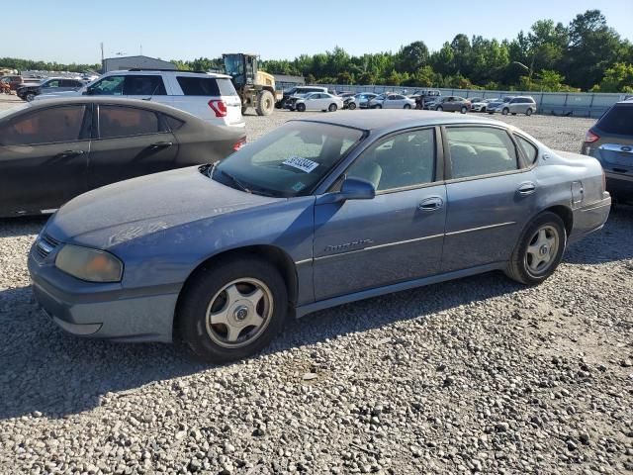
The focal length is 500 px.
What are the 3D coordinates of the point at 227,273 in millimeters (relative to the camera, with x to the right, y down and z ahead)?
(-535, 218, 3051)

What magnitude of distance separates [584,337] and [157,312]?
10.0ft

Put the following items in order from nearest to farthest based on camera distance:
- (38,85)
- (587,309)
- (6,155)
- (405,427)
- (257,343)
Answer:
(405,427), (257,343), (587,309), (6,155), (38,85)

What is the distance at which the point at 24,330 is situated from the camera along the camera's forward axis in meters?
3.47

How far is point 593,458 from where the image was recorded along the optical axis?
2.55 m

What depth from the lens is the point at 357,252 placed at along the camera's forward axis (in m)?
3.52

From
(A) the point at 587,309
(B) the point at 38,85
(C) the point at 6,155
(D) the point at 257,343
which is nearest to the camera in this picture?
(D) the point at 257,343

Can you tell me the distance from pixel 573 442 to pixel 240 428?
1.74 meters

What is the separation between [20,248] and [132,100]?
221 centimetres

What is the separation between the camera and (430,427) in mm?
2701

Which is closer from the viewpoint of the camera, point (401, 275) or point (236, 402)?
point (236, 402)

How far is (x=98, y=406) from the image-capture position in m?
2.77

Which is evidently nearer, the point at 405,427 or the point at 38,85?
the point at 405,427

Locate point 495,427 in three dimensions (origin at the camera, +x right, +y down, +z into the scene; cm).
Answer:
(97, 103, 274)

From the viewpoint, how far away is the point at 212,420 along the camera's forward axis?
2.69 metres

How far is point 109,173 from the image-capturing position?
5.84m

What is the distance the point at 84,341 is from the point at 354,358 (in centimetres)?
181

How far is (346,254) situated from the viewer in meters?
3.48

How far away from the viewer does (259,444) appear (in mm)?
2523

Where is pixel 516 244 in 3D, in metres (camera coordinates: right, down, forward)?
(1.74, 0.06, 4.38)

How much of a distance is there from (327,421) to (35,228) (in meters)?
4.62

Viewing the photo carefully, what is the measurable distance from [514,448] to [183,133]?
520 centimetres
